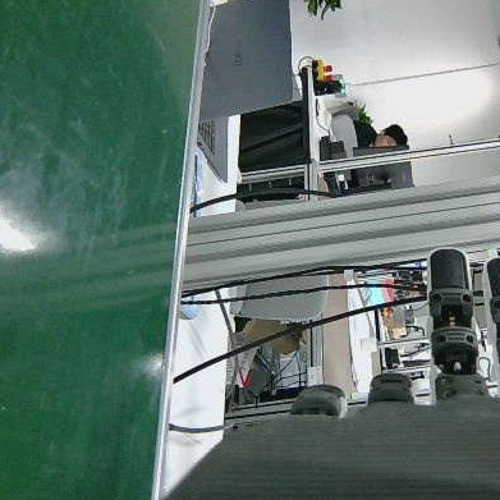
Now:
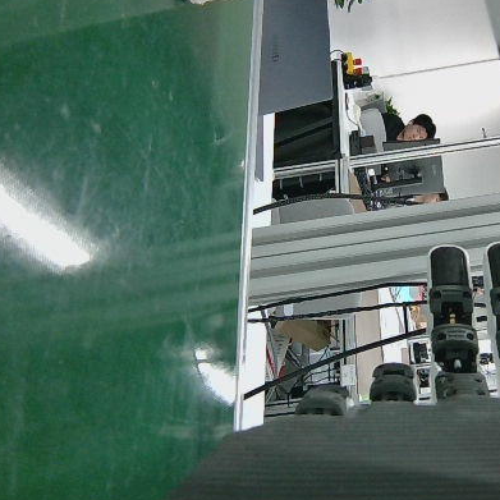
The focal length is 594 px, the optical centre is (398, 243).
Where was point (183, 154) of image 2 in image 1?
[121, 148]
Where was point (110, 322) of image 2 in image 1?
[46, 284]
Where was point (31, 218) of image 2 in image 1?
out of view
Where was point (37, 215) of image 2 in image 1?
out of view
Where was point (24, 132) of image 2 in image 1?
out of view
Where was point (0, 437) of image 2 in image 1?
out of view
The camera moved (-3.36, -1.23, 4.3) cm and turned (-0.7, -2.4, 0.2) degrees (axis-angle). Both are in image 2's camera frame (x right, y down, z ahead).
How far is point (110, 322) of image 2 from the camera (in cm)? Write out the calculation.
Match in image 1: (46, 284)
Lens distortion: small
Corrected for the turn = (46, 284) rotated by (0.7, 2.4, -0.2) degrees = (79, 277)
Disparity in y = 277 - 322 = -45 px
Pixels from centre = 277 - 243 = 34 px
Depth = (focal length * move down - pixels from centre * move ahead) / disparity = (594 * (-1.23) - 34 * 4.3) / (-45) = (-730.62 - 146.2) / (-45) = -876.82 / (-45) = 19.5 cm
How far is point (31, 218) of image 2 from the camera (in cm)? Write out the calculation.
Match in image 1: out of view, so can't triangulate
Depth by eye ≈ 16.1 cm
